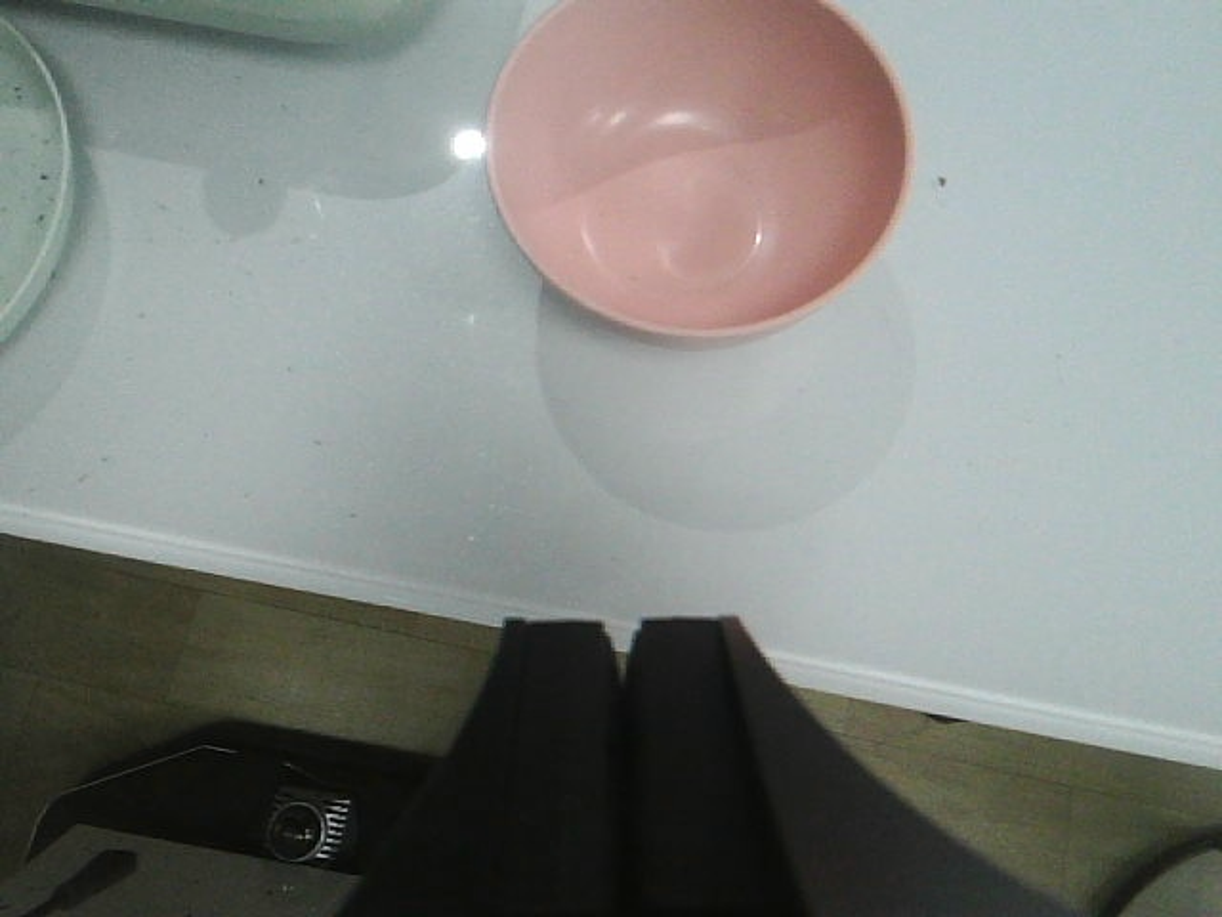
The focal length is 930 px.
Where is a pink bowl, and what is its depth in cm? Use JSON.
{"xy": [697, 157], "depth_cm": 34.2}
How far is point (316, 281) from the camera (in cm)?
34.0
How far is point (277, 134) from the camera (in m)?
0.356
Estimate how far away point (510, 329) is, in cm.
33.5
